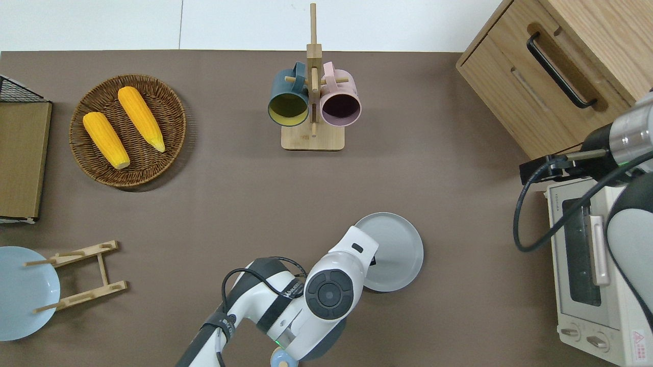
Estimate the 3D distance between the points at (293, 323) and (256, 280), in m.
0.09
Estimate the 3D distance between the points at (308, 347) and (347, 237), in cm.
20.0
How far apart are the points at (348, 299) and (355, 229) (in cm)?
17.6
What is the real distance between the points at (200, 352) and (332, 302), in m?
0.18
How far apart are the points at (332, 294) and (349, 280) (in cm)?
3.1
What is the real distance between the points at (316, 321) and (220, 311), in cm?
13.4
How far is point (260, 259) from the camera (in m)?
0.58
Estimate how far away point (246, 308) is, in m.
0.52
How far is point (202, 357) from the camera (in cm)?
43.5
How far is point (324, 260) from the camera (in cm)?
53.6
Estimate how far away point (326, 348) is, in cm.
53.7
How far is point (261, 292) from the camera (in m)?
0.54
